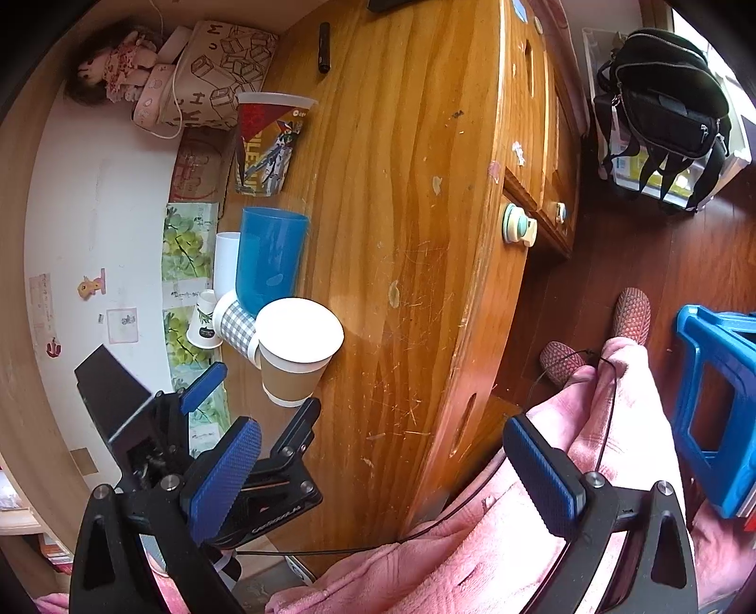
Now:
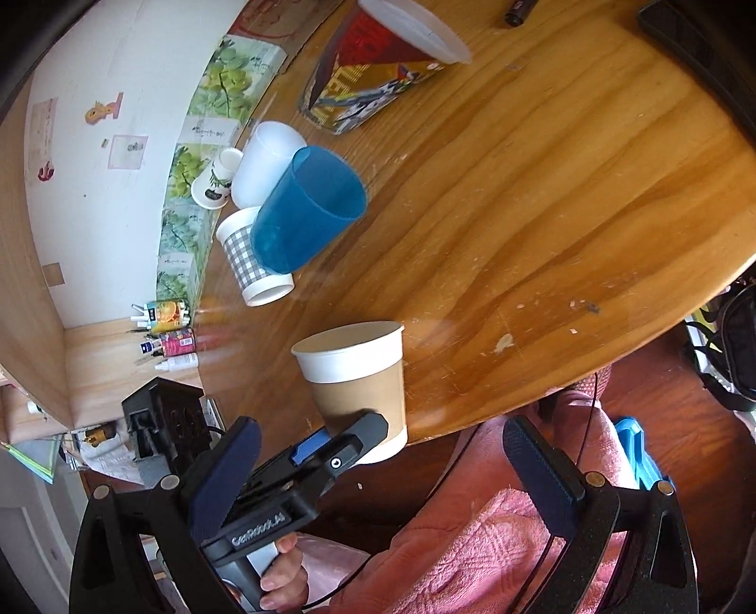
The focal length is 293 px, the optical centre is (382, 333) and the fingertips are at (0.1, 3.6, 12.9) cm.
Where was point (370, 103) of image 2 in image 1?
[276, 158]
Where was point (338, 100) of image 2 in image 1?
[256, 165]
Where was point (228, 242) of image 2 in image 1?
[223, 323]
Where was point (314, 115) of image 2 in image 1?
[247, 186]
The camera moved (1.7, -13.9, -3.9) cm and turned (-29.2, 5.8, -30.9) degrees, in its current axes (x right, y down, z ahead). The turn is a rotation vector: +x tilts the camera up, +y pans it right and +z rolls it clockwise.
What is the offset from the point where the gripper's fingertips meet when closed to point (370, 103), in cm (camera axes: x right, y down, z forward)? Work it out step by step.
Match in image 1: (276, 158)
Lens distortion: too large to triangulate
Estimated depth ≈ 14.6 cm
Right of the camera ≈ -0.8 cm
Down from the camera ≈ -15.0 cm
Offset = (right, down, depth) - fingertips = (-0.8, -15.0, 14.6) - (0.1, 3.6, 12.9) = (-0.9, -18.6, 1.7) cm
Is that point where the fingertips would close? no
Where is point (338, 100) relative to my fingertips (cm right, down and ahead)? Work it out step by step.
Match in image 1: (256, 165)
Lens distortion: too large to triangulate
Estimated depth ≈ 14.2 cm
Right of the camera ≈ -2.8 cm
Down from the camera ≈ -15.0 cm
Offset = (right, down, depth) - fingertips = (-2.8, -15.0, 14.2) - (0.1, 3.6, 12.9) = (-2.9, -18.6, 1.3) cm
Is that point where the fingertips would close? no
